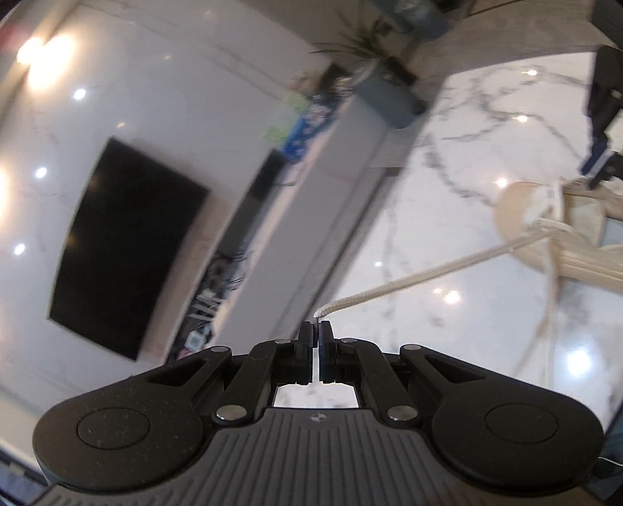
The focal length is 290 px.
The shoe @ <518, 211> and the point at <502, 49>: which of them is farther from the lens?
The point at <502, 49>
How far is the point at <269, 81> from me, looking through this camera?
61.2 in
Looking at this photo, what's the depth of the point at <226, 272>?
70.4 in
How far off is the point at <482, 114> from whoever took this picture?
18.9 in
